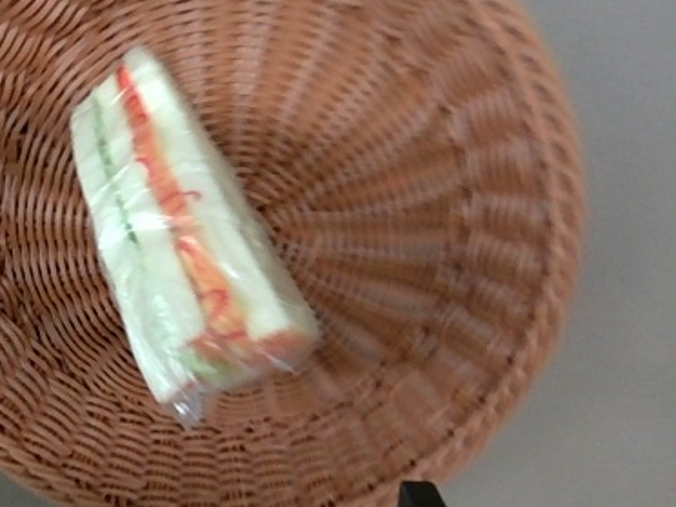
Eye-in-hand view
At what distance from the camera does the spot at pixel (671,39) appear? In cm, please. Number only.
33.1
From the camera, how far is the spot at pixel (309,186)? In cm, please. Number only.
32.3
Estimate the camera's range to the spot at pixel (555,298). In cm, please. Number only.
30.3
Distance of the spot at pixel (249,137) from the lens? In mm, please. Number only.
313
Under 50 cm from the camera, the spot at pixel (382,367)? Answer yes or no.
yes
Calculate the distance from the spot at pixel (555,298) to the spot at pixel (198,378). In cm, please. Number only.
15.9
